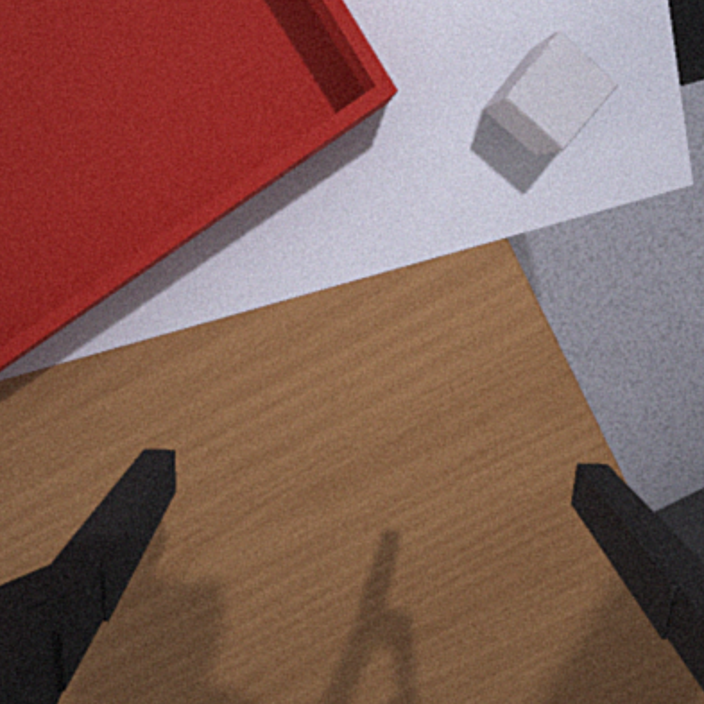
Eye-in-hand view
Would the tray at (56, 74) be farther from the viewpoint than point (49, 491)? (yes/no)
no
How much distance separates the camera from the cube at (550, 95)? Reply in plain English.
Depth: 218 mm.
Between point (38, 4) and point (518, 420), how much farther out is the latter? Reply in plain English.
76 mm behind.
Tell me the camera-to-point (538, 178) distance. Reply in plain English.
261 mm from the camera.
